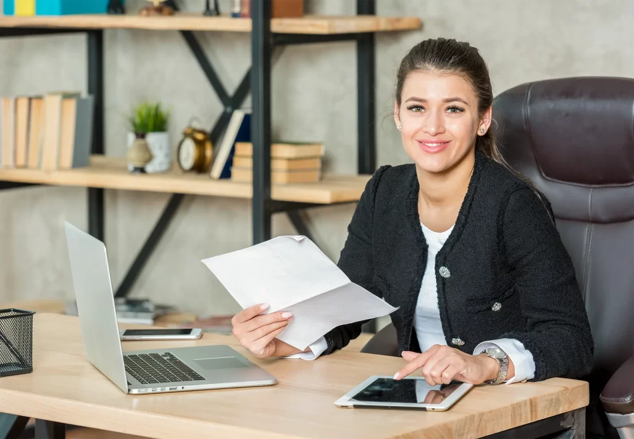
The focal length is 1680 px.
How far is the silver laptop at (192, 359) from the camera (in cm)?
268.9
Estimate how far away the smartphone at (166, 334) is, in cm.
296.0
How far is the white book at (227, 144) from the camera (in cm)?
411.6
